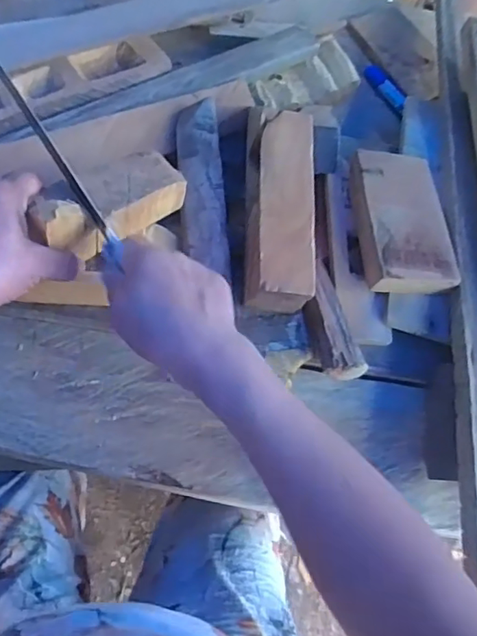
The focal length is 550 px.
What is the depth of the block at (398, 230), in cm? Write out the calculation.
Edges: (389, 153), (414, 293)
Physical size ≈ 13.2 cm
Size in the image = √((414 - 389)² + (293 - 153)²) = 142 px
Depth = focal length · physical size / size in the image = 550 · 13.2 / 142 = 51.1 cm
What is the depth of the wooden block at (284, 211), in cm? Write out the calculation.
Edges: (285, 111), (279, 312)
Physical size ≈ 17.3 cm
Size in the image = √((285 - 279)² + (312 - 111)²) = 201 px
Depth = focal length · physical size / size in the image = 550 · 17.3 / 201 = 47.3 cm
